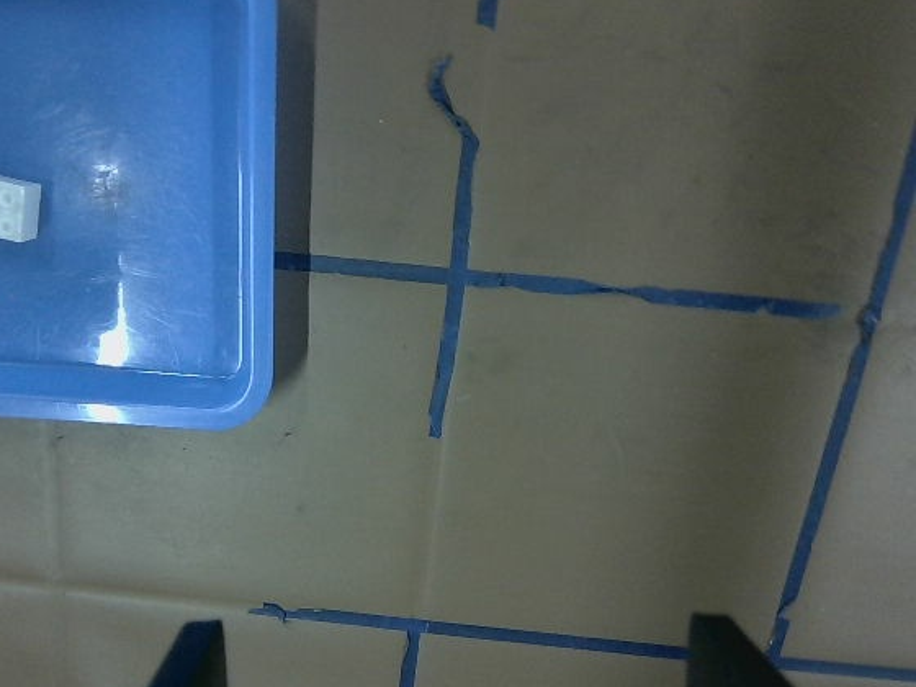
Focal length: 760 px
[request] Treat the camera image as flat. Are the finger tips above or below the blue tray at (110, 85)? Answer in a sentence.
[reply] The finger tips appear below the blue tray at (110, 85) in the camera image.
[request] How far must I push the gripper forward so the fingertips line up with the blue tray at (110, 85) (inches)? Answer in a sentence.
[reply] Counting only the direction the gripper points, the blue tray is ahead of the jaw tips by 11.1 in.
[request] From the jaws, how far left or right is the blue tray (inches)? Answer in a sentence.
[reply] I need to move sideways to line up with the blue tray, and the move is 6.7 in to the left.
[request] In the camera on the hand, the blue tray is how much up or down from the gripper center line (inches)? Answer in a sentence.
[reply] Viewed through the wrist-mounted camera, the blue tray is displaced vertically from the gripper's boresight by 7.1 in up.
